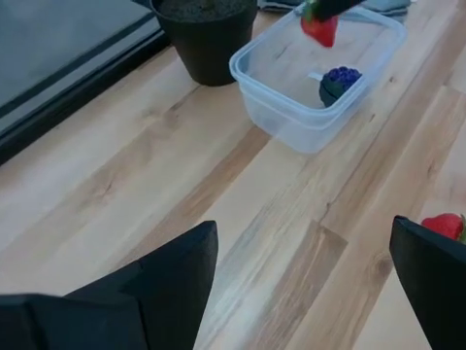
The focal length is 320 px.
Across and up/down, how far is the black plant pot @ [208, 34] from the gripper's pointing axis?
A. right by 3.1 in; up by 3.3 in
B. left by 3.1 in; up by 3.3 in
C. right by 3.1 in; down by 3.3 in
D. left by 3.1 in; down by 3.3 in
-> B
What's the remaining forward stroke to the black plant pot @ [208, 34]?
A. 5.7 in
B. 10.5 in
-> B
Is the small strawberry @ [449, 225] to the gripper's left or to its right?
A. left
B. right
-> B
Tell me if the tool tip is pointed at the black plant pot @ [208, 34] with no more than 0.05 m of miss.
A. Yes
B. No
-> B
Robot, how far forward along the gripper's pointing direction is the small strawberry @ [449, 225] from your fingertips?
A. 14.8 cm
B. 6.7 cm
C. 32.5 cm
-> A
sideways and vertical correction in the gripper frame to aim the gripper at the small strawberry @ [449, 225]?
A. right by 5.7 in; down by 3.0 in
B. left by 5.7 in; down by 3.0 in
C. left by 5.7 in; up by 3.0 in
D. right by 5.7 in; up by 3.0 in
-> A
